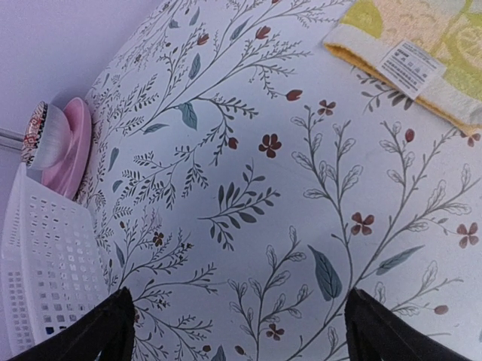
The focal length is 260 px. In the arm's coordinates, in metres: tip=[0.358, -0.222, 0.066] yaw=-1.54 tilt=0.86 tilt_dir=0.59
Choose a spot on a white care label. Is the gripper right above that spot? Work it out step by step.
White care label: pixel (409, 67)
Spot straight below the gripper: (293, 283)
Error right in the image ≈ 0.086 m
Error up in the image ≈ 0.116 m
Image right, in the arm's axes = (cos(yaw), sin(yaw)) = (cos(-1.54), sin(-1.54)) = (0.031, -1.000)
Image up, in the arm's axes = (-sin(yaw), cos(yaw)) = (1.000, 0.031)
Move = error right · image right + error up · image up = 0.086 · (0.031, -1.000) + 0.116 · (1.000, 0.031) = (0.119, -0.082) m
Goal = tip + move = (0.358, -0.222) + (0.119, -0.082) = (0.477, -0.304) m
Distance to move = √(0.119² + (-0.082)²) = 0.145 m
Lined up (within 0.02 m)? 0.145 ≥ 0.02, so no
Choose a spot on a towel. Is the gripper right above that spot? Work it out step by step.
Towel: pixel (365, 29)
Spot straight below the gripper: (293, 283)
Error right in the image ≈ 0.068 m
Error up in the image ≈ 0.153 m
Image right, in the arm's axes = (cos(yaw), sin(yaw)) = (cos(-1.54), sin(-1.54)) = (0.031, -1.000)
Image up, in the arm's axes = (-sin(yaw), cos(yaw)) = (1.000, 0.031)
Move = error right · image right + error up · image up = 0.068 · (0.031, -1.000) + 0.153 · (1.000, 0.031) = (0.155, -0.063) m
Goal = tip + move = (0.358, -0.222) + (0.155, -0.063) = (0.513, -0.285) m
Distance to move = √(0.155² + (-0.063)²) = 0.167 m
Lined up (within 0.02 m)? 0.167 ≥ 0.02, so no
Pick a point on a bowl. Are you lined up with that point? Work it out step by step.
Bowl: pixel (47, 137)
Spot straight below the gripper: (293, 283)
Error right in the image ≈ -0.348 m
Error up in the image ≈ 0.164 m
Image right, in the arm's axes = (cos(yaw), sin(yaw)) = (cos(-1.54), sin(-1.54)) = (0.031, -1.000)
Image up, in the arm's axes = (-sin(yaw), cos(yaw)) = (1.000, 0.031)
Move = error right · image right + error up · image up = -0.348 · (0.031, -1.000) + 0.164 · (1.000, 0.031) = (0.153, 0.353) m
Goal = tip + move = (0.358, -0.222) + (0.153, 0.353) = (0.511, 0.131) m
Distance to move = √(0.153² + 0.353²) = 0.385 m
Lined up (within 0.02 m)? 0.385 ≥ 0.02, so no
